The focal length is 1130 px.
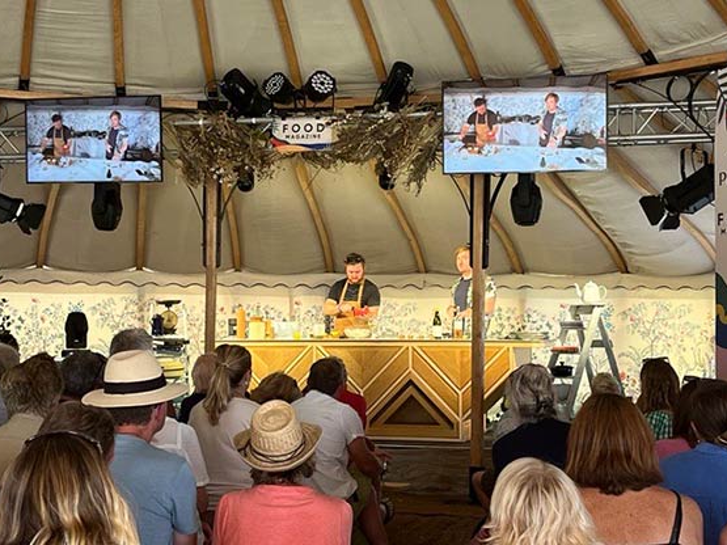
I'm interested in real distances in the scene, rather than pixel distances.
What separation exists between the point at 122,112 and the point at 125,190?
2.95 m

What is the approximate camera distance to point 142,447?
130 inches

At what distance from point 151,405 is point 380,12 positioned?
5.35 metres

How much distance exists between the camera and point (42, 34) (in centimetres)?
850

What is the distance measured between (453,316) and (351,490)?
5.03m

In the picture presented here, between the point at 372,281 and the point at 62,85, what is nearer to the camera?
the point at 62,85

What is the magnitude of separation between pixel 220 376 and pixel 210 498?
53cm

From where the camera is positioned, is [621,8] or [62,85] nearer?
[621,8]

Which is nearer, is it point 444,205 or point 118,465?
point 118,465

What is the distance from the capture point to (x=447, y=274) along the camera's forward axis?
12030 millimetres

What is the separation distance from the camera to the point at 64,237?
39.6 ft

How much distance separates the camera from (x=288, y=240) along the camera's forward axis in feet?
40.0

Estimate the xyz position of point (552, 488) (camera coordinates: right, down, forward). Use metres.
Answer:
(0.38, 0.43, 2.26)

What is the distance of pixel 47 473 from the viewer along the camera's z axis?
2.23 m

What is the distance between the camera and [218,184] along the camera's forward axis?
368 inches

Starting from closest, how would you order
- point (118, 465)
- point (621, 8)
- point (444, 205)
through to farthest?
point (118, 465) → point (621, 8) → point (444, 205)

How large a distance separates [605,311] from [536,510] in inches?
375

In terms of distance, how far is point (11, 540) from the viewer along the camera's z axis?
2.23 meters

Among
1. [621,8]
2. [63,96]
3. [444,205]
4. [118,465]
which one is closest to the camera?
[118,465]

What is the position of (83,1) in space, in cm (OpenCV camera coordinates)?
(-203, -196, 818)

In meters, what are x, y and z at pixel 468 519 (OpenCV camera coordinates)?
(0.70, 1.64, 7.51)

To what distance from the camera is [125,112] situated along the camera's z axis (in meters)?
8.67

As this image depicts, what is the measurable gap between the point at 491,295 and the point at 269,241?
3.25 m
